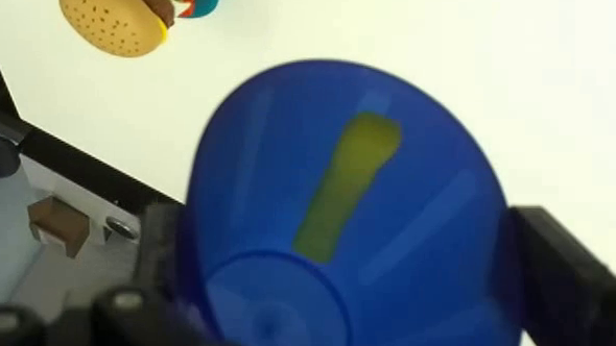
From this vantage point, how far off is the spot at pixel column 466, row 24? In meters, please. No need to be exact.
approx. 0.40 m
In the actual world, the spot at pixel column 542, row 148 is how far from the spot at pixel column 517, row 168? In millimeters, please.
approx. 32 mm
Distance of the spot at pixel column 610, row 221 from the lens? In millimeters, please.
approx. 509 mm
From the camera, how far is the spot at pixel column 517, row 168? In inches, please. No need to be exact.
approx. 20 in
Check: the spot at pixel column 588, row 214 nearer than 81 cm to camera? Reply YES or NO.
YES
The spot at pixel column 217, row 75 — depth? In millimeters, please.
approx. 556 mm
